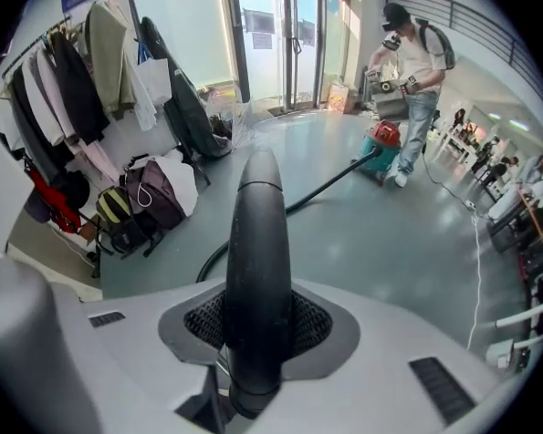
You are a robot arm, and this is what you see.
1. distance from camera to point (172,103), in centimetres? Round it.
About 62 cm.
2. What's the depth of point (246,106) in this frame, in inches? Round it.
I'd estimate 46 in.
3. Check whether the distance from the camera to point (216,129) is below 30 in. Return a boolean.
false
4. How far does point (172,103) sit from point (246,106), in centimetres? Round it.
It comes to 78 cm.
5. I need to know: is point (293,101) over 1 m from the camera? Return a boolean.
true
